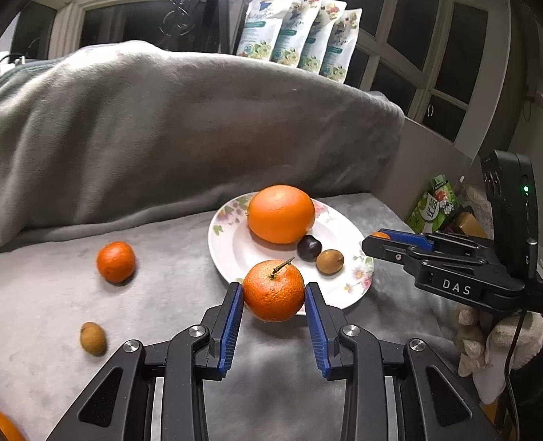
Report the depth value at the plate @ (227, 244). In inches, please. 8.6
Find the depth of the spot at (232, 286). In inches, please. 4.4
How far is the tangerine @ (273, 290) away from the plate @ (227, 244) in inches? 4.6
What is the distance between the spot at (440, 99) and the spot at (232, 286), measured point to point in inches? 81.9
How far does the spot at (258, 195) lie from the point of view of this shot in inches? 9.2
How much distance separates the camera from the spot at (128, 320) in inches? 5.8
